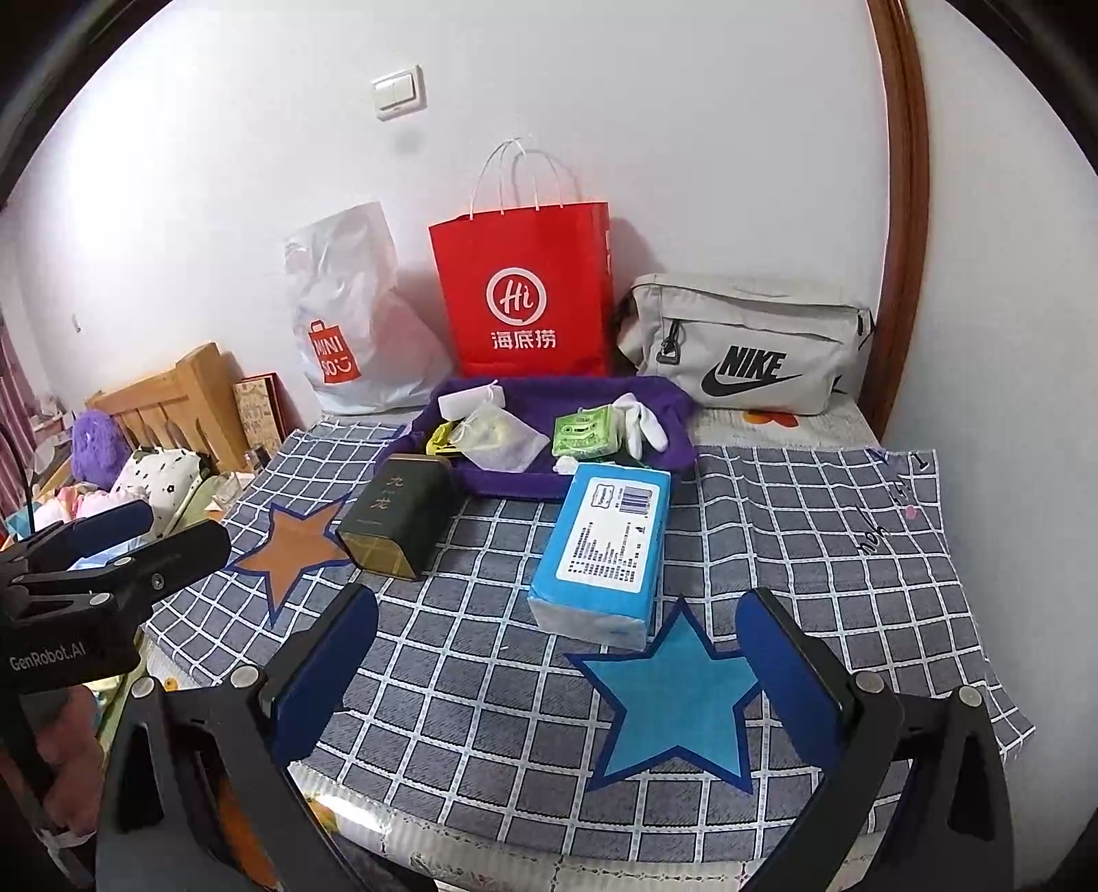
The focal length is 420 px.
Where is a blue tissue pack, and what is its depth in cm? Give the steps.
Pixel: (596, 577)
Edges: (546, 544), (661, 562)
Apparent size = √((661 − 546)² + (562 − 544)²) = 116 px
Actual size ≈ 9.1 cm
Depth = focal length × actual size / apparent size = 420 × 9.1 / 116 = 32.9 cm
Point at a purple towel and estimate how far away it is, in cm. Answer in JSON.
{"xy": [539, 401], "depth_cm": 59.7}
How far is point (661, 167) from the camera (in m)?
0.49
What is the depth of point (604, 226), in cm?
51.2
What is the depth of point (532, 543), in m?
0.41
